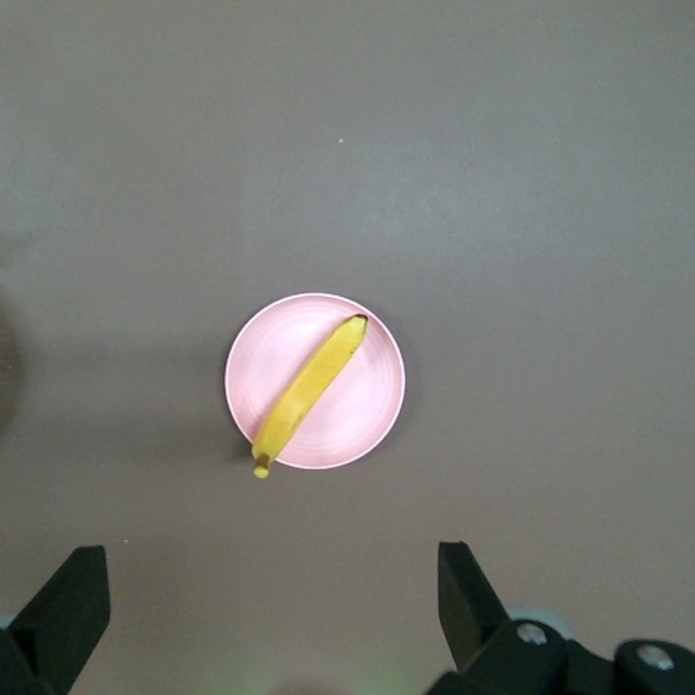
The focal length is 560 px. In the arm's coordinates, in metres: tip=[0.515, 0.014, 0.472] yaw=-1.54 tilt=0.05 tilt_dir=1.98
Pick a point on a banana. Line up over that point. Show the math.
Banana: at (325, 365)
Going straight down, the gripper lands at: (314, 347)
Gap right in the image: about 0.013 m
Gap up in the image: about -0.015 m
Image right, in the arm's axes = (cos(yaw), sin(yaw)) = (cos(-1.54), sin(-1.54)) = (0.031, -1.000)
Image up, in the arm's axes = (-sin(yaw), cos(yaw)) = (1.000, 0.031)
Move = gap right * image right + gap up * image up = 0.013 * (0.031, -1.000) + (-0.015) * (1.000, 0.031) = (-0.015, -0.013) m
Target = tip + move = (0.515, 0.014) + (-0.015, -0.013) = (0.500, 0.001) m
Length of the move = sqrt((-0.015)^2 + (-0.013)^2) = 0.01985 m
Lined up to begin with (within 0.02 m)? 0.01985 < 0.02, so yes
